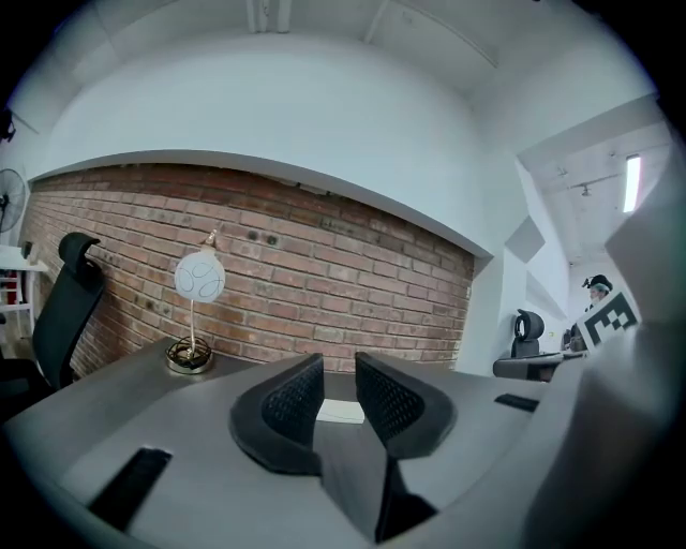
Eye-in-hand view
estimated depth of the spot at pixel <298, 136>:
424 mm
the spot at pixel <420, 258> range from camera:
685 mm
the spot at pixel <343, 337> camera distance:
587 mm
